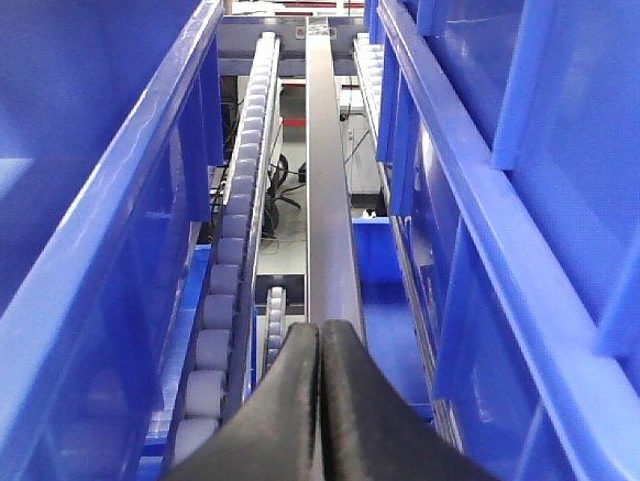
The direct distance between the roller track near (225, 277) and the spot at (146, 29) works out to 0.241 metres.
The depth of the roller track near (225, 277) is 0.439 metres.
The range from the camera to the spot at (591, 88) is 0.167 metres.
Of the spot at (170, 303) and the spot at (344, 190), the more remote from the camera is the spot at (344, 190).
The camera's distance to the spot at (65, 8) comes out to 0.477 metres.
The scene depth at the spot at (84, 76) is 0.512 metres.
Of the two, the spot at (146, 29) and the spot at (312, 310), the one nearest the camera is the spot at (312, 310).
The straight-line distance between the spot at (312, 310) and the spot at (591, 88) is 0.236 metres.
